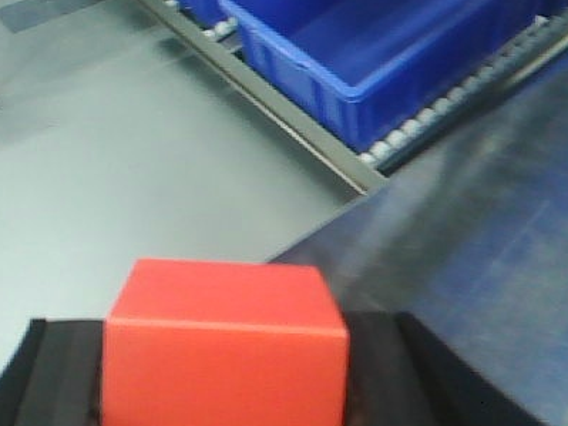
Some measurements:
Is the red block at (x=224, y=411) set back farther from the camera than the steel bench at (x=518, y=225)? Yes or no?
no
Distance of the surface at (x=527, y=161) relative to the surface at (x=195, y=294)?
They're about 33.4 centimetres apart.
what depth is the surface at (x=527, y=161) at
The depth is 40.3 centimetres.
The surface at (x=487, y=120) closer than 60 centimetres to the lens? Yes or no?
yes
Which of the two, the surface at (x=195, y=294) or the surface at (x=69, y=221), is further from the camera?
The surface at (x=69, y=221).
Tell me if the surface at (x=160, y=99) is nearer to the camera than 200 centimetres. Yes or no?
yes
